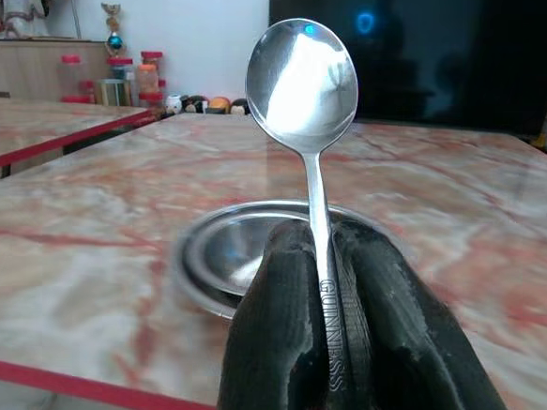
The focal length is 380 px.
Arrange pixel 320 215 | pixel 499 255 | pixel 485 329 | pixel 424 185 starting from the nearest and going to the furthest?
pixel 320 215, pixel 485 329, pixel 499 255, pixel 424 185

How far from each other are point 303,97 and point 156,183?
1.458 ft

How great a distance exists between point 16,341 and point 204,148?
0.52 meters

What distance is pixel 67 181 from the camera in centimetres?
54.3

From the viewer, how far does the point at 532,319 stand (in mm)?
282

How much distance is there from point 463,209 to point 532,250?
0.11 metres

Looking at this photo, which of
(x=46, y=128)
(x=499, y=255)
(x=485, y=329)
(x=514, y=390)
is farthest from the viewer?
(x=46, y=128)

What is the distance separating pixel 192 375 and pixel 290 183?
0.35m

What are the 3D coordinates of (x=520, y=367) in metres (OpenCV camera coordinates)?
(0.159, 0.105, 0.238)

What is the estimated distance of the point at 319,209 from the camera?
4.31 inches

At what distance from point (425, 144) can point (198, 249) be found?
0.66 meters

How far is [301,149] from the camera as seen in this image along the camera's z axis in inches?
5.07

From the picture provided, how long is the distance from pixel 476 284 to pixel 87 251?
1.169ft

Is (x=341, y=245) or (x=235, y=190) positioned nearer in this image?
(x=341, y=245)

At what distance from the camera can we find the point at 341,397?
0.07 meters

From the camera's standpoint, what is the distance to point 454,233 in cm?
41.1

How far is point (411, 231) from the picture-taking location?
413mm

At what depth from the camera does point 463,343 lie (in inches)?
2.32

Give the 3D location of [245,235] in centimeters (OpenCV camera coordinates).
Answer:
(-2.4, 2.5, 32.1)

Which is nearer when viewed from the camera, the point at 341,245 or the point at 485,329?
the point at 341,245

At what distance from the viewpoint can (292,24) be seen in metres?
0.13

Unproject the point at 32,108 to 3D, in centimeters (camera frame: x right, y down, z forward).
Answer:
(-68.2, -27.3, 107.6)

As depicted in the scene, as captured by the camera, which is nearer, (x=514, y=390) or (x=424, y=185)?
(x=514, y=390)
